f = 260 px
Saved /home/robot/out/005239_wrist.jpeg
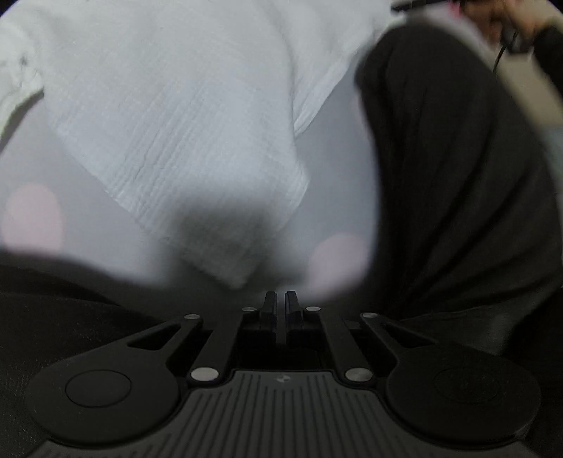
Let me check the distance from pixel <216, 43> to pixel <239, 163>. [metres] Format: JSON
{"value_m": 0.116}
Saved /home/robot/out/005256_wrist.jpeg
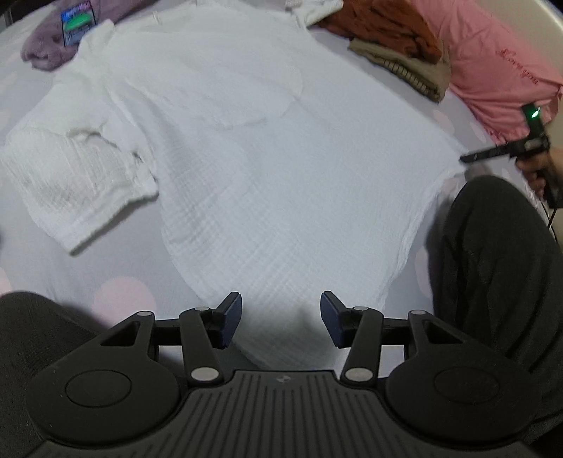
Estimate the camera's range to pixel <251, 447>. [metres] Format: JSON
{"value_m": 0.038}
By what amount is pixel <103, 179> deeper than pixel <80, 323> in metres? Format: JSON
{"value_m": 0.052}
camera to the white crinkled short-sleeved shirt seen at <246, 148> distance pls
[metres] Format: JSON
{"value_m": 0.277}
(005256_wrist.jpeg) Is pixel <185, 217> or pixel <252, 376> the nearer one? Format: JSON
{"value": "pixel <252, 376>"}
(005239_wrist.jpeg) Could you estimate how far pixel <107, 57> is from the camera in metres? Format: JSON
{"value_m": 0.144}
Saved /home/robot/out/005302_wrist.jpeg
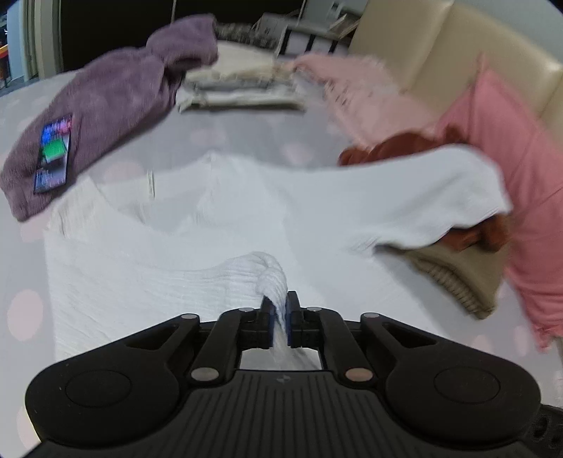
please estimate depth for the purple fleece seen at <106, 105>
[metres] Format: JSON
{"value_m": 0.362}
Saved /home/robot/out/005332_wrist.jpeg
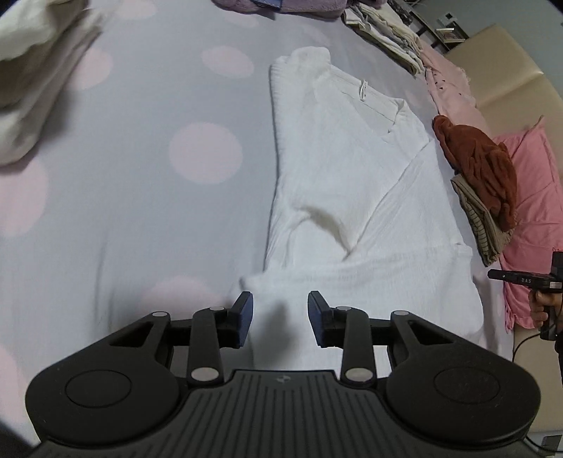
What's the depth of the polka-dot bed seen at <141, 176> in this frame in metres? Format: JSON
{"value_m": 0.190}
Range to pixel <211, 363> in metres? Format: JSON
{"value_m": 0.065}
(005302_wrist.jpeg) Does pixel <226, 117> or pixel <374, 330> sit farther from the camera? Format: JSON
{"value": "pixel <226, 117>"}
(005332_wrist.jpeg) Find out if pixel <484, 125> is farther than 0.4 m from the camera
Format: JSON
{"value": true}
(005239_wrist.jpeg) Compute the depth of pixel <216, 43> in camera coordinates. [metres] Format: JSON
{"value_m": 0.177}
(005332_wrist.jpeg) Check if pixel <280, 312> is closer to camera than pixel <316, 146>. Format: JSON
{"value": true}
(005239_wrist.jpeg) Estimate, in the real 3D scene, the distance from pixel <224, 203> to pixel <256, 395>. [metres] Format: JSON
{"value_m": 0.152}
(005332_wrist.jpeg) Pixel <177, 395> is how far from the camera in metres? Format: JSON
{"value_m": 0.049}
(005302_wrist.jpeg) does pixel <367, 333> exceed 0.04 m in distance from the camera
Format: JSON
{"value": true}
